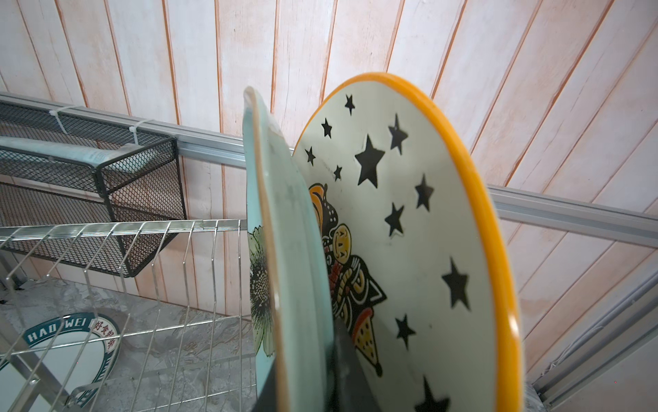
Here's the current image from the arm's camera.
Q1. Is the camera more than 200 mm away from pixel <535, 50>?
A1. yes

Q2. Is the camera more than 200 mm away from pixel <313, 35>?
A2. yes

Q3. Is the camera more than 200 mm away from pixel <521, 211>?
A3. yes

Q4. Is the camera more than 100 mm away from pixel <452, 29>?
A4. yes

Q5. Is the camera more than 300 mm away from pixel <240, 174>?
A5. yes

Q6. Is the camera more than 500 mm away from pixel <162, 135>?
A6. no

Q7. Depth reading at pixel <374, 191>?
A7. 101 mm

